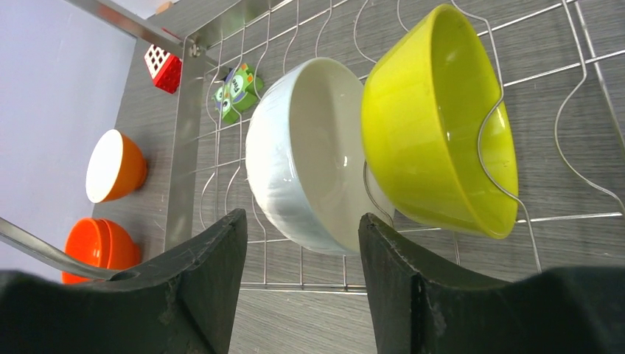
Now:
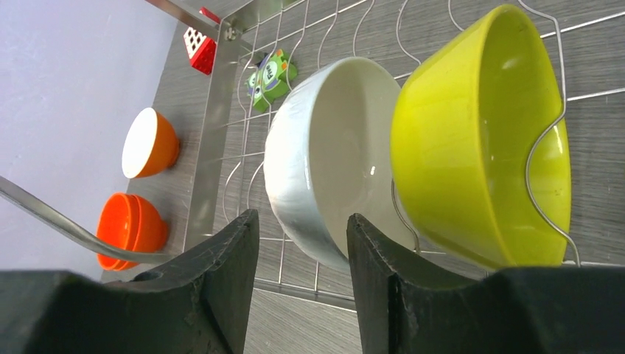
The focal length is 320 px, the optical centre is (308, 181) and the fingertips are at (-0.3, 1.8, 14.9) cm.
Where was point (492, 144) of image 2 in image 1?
[447, 128]
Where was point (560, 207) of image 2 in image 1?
[509, 176]
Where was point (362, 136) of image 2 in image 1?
[332, 132]
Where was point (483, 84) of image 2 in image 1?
[434, 72]
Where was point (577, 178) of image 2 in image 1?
[520, 154]
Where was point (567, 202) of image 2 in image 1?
[514, 172]
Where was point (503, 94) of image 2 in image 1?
[451, 83]
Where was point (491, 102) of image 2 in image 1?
[442, 91]
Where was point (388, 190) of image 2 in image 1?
[360, 178]
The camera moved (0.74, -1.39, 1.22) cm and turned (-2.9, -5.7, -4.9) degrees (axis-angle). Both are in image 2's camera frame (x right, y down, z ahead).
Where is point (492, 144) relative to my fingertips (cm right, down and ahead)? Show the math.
In image 1: (447, 128)
Lens distortion: small
Corrected for the turn = (447, 128) rotated by (2.9, 5.7, 4.9) degrees = (493, 122)
Disparity in y = 122 − 144 = -22 px
Pixels from centre = 122 − 181 = -59 px
Depth = (focal length × move down − pixels from centre × move ahead) / disparity = (320 × (-1.39) − (-59) × 1.22) / (-22) = (-444.8 − (-71.98)) / (-22) = -372.82 / (-22) = 16.9 cm
Right of the camera = (x − centre x) × depth / focal length = (492 − 308) × 16.9 / 320 = 9.7 cm
Down from the camera = (y − centre y) × depth / focal length = (144 − 181) × 16.9 / 320 = -2.0 cm
Offset = (right, down, depth) − fingertips = (9.7, -2.0, 16.9) − (-0.3, 1.8, 14.9) = (10.0, -3.8, 2.0) cm
Would closing now pinch that exact spot? no
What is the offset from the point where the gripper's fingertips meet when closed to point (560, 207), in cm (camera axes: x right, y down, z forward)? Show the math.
In image 1: (509, 176)
Lens distortion: small
Corrected for the turn = (509, 176) rotated by (2.9, 5.7, 4.9) degrees = (557, 179)
Disparity in y = 179 − 207 = -28 px
Pixels from centre = 179 − 181 = -2 px
Depth = (focal length × move down − pixels from centre × move ahead) / disparity = (320 × (-1.39) − (-2) × 1.22) / (-28) = (-444.8 − (-2.44)) / (-28) = -442.36 / (-28) = 15.8 cm
Right of the camera ≈ 12.6 cm
Down from the camera ≈ 1.3 cm
Offset = (right, down, depth) − fingertips = (12.6, 1.3, 15.8) − (-0.3, 1.8, 14.9) = (12.9, -0.5, 0.9) cm
Would closing now pinch that exact spot? no
